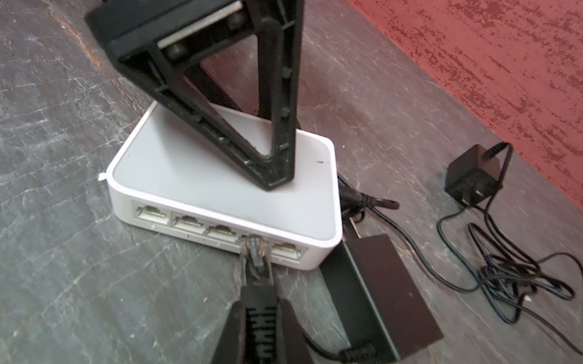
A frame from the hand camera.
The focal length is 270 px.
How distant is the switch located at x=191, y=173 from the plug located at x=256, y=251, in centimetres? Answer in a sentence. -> That's roughly 4.2cm.
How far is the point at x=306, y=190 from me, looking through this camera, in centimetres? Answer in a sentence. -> Its depth is about 13.5cm.
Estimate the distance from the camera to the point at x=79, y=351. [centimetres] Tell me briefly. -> Maybe 8.8cm.
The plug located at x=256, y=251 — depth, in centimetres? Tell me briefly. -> About 11.1cm from the camera.
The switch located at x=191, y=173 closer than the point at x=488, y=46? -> yes
